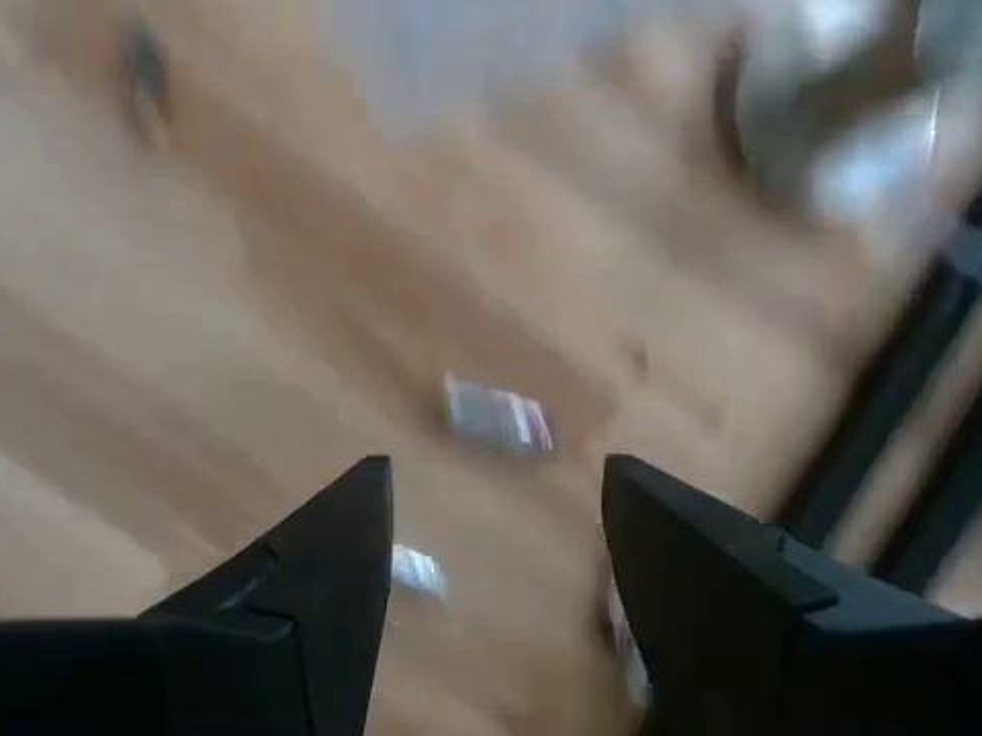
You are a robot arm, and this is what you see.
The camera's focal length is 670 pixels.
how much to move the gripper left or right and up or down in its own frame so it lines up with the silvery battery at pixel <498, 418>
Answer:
Right 0.011 m and down 0.059 m
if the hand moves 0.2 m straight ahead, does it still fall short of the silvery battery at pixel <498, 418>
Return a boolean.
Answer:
False
